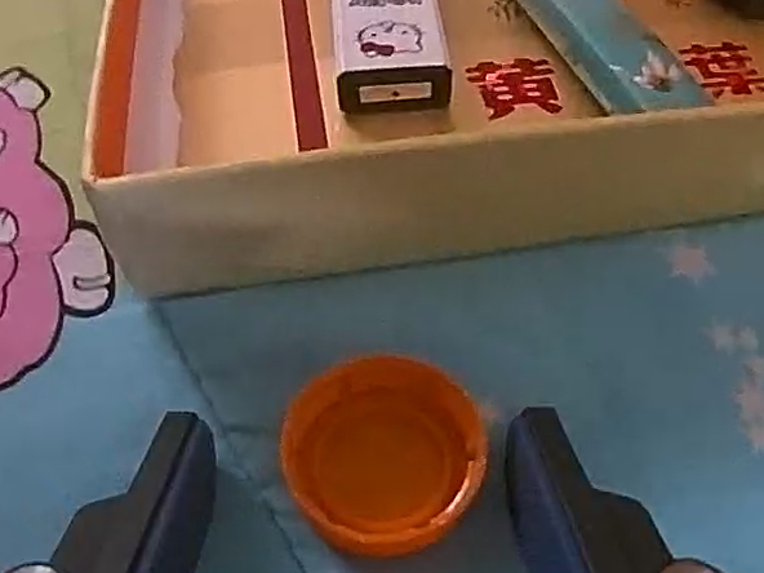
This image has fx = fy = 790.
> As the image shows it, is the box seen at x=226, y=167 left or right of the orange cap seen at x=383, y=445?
left
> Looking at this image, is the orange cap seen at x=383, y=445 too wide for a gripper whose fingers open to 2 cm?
yes
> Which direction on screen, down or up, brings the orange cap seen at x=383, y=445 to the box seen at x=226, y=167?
up
